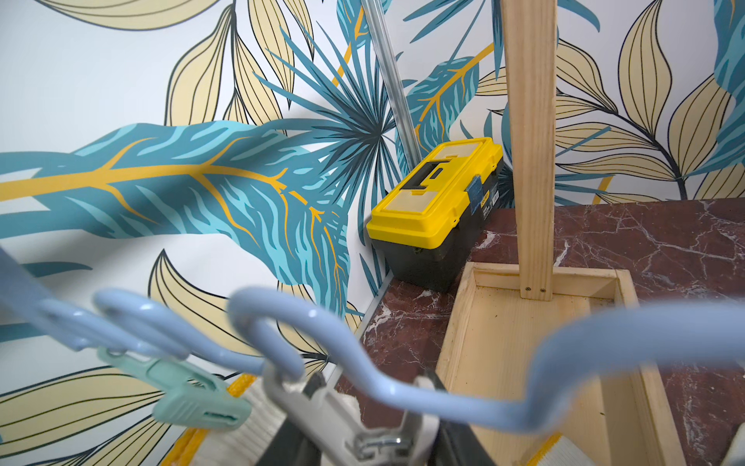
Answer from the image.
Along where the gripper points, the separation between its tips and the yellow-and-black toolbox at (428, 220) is 35.4 cm.
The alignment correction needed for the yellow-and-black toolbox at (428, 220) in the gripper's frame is 9.8 cm right and 10.2 cm down.
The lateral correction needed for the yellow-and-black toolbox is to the right.
